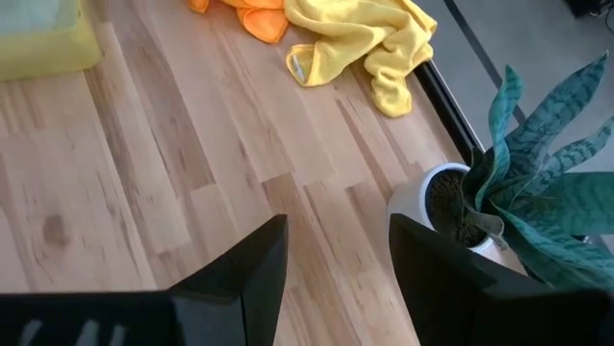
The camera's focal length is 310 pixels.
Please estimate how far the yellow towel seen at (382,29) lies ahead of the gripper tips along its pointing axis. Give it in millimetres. around 344 mm
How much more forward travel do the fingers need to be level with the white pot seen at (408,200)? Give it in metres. around 0.214 m
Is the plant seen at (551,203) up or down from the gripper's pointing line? down
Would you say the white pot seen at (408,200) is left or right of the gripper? right
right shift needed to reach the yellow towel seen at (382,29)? yes
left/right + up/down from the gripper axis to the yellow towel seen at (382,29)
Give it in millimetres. 78 mm right, 89 mm up
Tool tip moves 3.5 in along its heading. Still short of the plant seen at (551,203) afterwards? yes
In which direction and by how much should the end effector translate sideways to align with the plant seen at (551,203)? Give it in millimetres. 193 mm right
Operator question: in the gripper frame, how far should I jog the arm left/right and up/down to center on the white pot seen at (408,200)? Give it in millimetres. 94 mm right, 92 mm down
